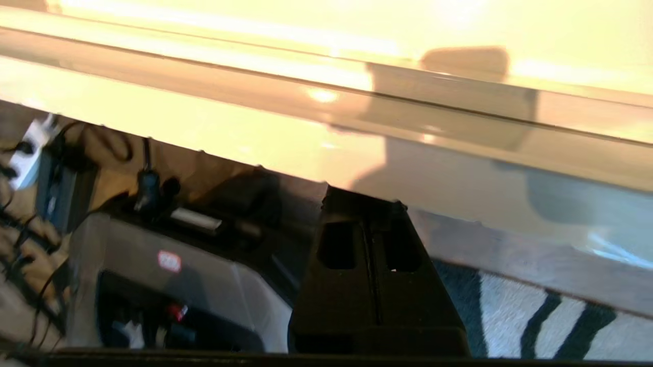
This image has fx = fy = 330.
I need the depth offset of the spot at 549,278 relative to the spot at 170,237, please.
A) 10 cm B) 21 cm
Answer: A
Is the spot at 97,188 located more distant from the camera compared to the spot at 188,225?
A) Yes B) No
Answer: A
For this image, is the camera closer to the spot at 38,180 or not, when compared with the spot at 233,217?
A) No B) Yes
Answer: A
